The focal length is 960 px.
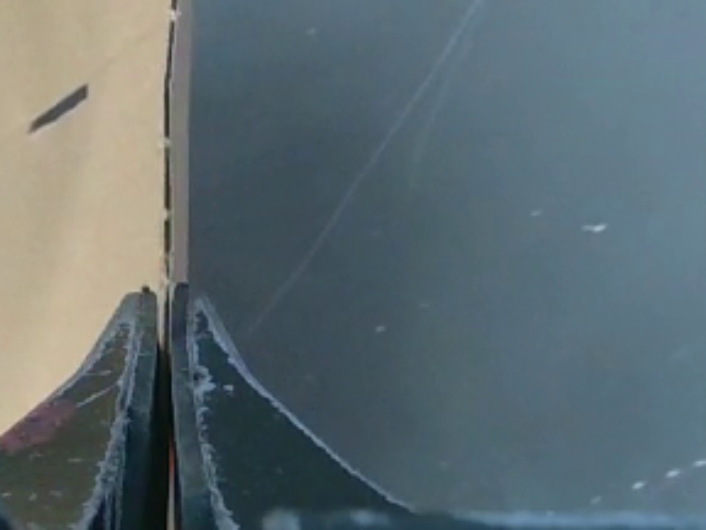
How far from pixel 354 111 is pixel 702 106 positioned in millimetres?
114

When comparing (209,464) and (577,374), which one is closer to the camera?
(209,464)

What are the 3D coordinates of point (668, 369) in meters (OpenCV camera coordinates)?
(0.097, 0.032, 0.325)

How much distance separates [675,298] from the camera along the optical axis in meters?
0.327

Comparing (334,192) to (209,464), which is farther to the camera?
(334,192)

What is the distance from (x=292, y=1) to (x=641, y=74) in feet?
0.399

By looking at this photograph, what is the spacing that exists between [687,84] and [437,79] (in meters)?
0.081

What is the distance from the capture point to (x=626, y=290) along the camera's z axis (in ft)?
1.077

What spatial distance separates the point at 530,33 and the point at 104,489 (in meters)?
0.292

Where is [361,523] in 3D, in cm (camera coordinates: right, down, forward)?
(0.0, 0.9, 3.5)

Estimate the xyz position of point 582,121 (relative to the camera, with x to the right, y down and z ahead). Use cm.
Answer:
(7.6, -4.9, 33.6)

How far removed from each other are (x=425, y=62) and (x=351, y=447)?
0.134m

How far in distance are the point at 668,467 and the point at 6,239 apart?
0.739 ft

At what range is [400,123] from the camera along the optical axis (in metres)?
0.338

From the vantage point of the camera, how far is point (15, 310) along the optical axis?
313 mm

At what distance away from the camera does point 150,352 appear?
119 mm

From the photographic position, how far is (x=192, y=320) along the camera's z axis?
130mm

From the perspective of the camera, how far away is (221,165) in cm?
33.9

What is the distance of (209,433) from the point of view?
93 mm

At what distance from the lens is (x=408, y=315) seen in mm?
330
